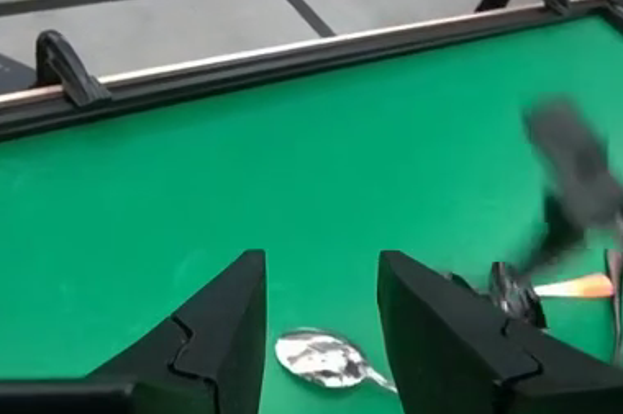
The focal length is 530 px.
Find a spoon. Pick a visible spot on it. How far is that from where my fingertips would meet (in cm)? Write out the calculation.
Where the fingertips would meet: pixel (323, 274), depth: about 11.0 cm
Spoon: pixel (318, 355), depth: about 30.7 cm
Ahead = object depth - fingertip depth = 30.7 - 11.0 = 19.7 cm
Right of the fingertips: about 1.6 cm
Down from the fingertips: about 8.2 cm
Total distance = sqrt(ahead^2 + right^2 + down^2) = sqrt(19.7^2 + 1.6^2 + 8.2^2) = 21.4 cm
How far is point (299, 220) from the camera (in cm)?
37.2
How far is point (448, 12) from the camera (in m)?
2.29
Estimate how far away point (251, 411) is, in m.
0.09
